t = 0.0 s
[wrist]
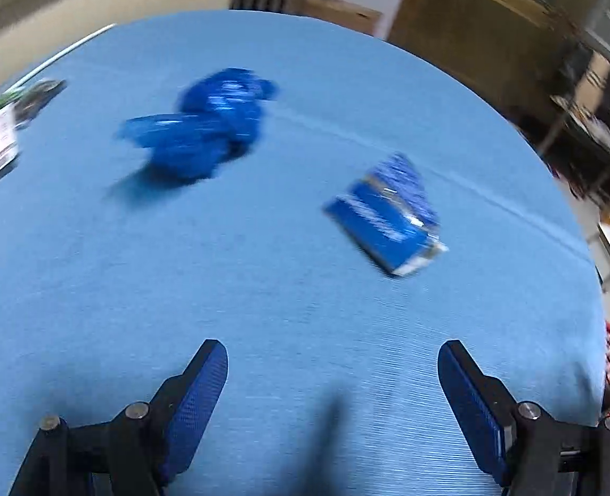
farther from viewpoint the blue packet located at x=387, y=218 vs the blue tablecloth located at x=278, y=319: the blue packet
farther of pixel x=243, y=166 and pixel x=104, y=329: pixel x=243, y=166
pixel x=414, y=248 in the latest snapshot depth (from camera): 0.20 m
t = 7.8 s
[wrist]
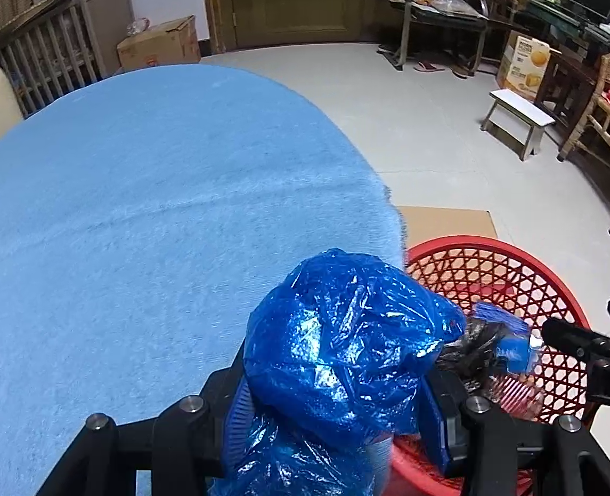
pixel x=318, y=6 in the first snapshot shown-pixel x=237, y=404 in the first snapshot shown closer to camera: pixel x=237, y=404 in the first snapshot shown
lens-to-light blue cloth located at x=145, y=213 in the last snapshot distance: 0.27 m
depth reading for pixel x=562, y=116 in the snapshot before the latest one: 1.45 m
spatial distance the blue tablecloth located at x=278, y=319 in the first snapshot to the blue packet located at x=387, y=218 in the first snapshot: 0.10 m
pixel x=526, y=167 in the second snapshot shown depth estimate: 1.27 m
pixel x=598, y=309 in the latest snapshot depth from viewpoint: 0.80 m
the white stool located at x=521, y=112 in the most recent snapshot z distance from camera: 1.18 m
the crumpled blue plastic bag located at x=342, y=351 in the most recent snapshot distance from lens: 0.08 m
